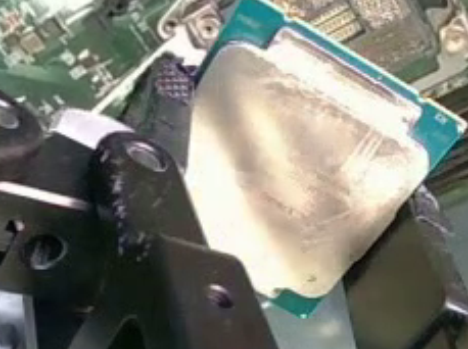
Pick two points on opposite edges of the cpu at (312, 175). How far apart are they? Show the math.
Physical size: about 4.2 cm
Edges: (193, 100), (388, 224)
Size in pixels = sqrt((388 - 193)^2 + (224 - 100)^2) = 231 px
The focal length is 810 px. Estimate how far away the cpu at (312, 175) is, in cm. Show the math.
Depth = focal length * physical size / size in pixels = 810 * 4.2 / 231 = 14.7 cm
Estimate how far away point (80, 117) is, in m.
0.126
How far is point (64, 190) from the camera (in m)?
0.107
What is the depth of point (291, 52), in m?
0.134
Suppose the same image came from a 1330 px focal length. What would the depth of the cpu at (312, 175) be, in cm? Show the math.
Depth = focal length * physical size / size in pixels = 1330 * 4.2 / 231 = 24.2 cm
